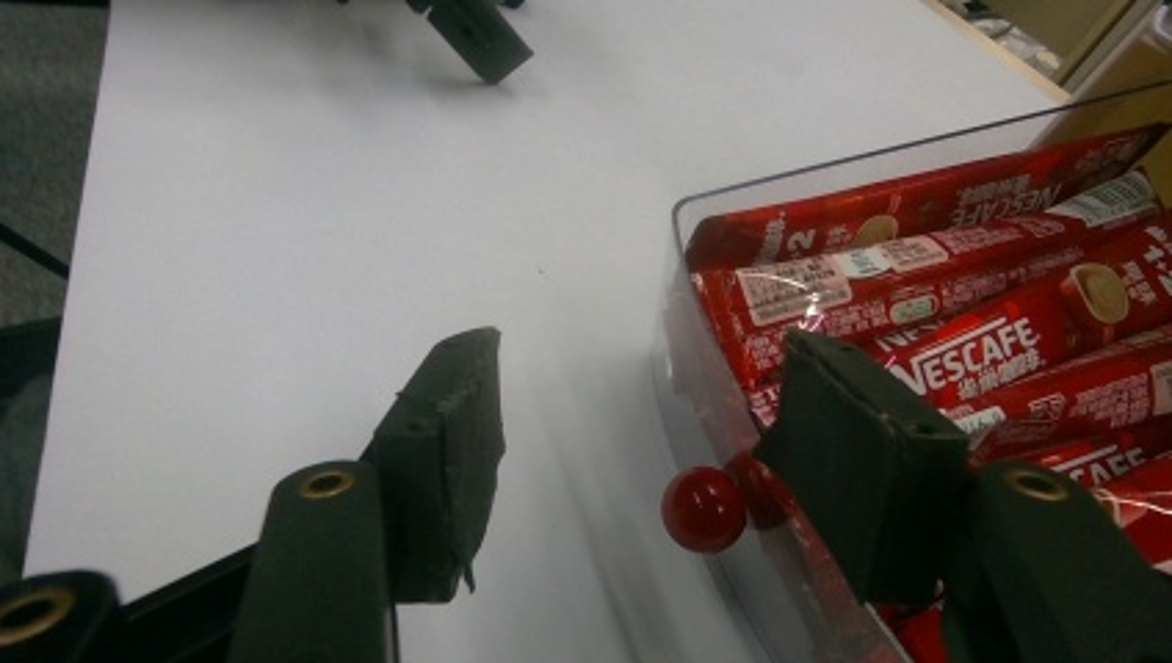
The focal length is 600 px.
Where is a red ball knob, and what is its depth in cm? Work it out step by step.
Pixel: (700, 509)
Edges: (703, 468), (703, 551)
Size in pixels = 551 - 468 = 83 px
Real size: about 1.6 cm
Distance = focal length * real size / size in pixels = 600 * 1.6 / 83 = 11.6 cm
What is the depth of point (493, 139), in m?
0.24
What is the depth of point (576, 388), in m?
0.17
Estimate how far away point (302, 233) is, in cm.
18.9
